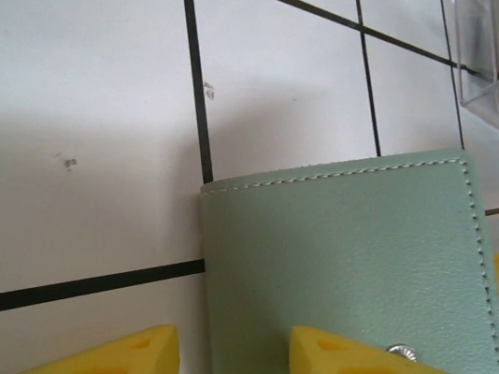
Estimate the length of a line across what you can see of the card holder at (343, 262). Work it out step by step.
Physical size: about 7.5 cm
Edge pixels: (207, 308), (496, 285)
Size in the image = sqrt((496 - 207)^2 + (308 - 285)^2) = 290 px
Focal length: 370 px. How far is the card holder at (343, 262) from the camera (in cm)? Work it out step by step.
Depth = focal length * physical size / size in the image = 370 * 7.5 / 290 = 9.6 cm
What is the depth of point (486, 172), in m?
0.256
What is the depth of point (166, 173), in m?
0.109
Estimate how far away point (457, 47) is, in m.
0.248
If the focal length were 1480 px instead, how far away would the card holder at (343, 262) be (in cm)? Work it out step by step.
Depth = focal length * physical size / size in the image = 1480 * 7.5 / 290 = 38.3 cm
